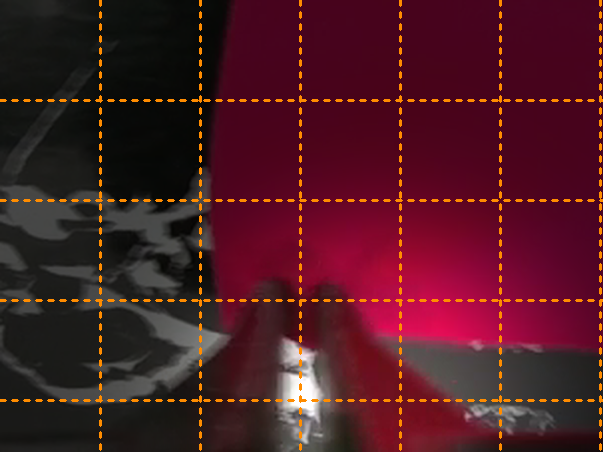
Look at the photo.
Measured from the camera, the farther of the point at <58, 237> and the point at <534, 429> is the point at <534, 429>.
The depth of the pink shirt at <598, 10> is 13.3 centimeters.
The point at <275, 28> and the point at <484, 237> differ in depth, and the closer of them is the point at <275, 28>.
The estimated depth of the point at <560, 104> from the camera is 14.0 centimeters.
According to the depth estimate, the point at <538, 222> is 15.0 centimeters from the camera.
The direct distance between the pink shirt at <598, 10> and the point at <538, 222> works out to 4.1 centimeters.
